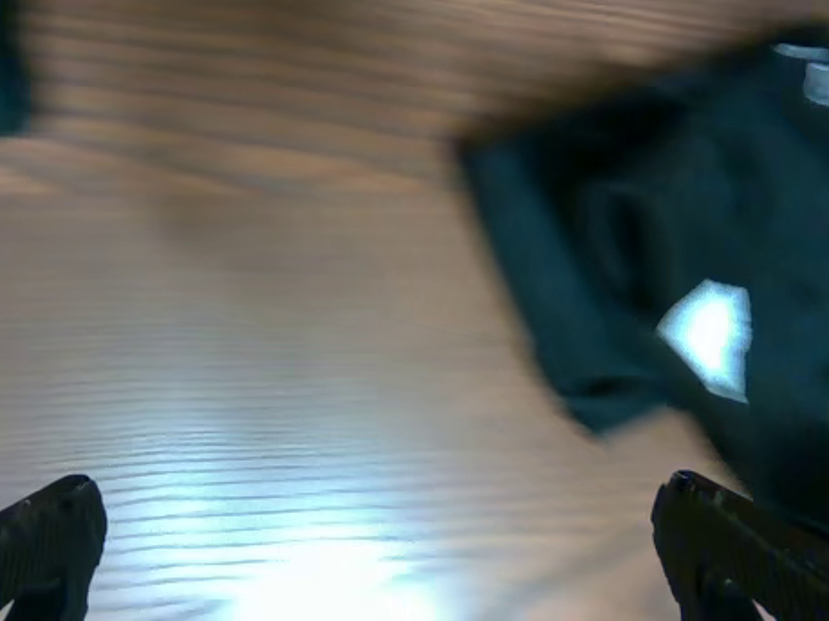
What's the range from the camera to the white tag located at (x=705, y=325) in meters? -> The white tag located at (x=705, y=325) lies at roughly 0.307 metres from the camera.
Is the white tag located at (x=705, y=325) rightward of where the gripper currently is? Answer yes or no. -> yes
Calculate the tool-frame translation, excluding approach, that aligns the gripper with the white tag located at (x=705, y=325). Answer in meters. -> The alignment correction needed for the white tag located at (x=705, y=325) in the end effector's frame is 0.170 metres right and 0.076 metres down.
